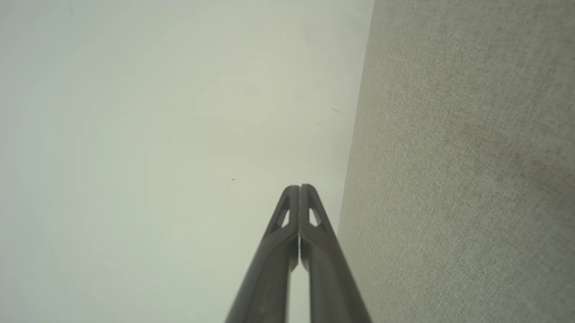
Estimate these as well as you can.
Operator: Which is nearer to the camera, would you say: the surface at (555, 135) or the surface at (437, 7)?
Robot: The nearer one is the surface at (555, 135).
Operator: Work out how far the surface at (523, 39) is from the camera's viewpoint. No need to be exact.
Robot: The surface at (523, 39) sits about 0.13 m away.
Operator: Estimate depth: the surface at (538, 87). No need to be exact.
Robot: 0.12 m.
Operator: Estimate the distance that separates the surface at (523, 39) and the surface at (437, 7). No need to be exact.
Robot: It's about 0.10 m.
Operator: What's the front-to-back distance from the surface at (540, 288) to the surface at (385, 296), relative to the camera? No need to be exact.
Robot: The gap is 0.16 m.
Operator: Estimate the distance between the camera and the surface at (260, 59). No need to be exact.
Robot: Close to 0.46 m.
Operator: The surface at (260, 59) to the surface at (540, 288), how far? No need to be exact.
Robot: approx 0.45 m
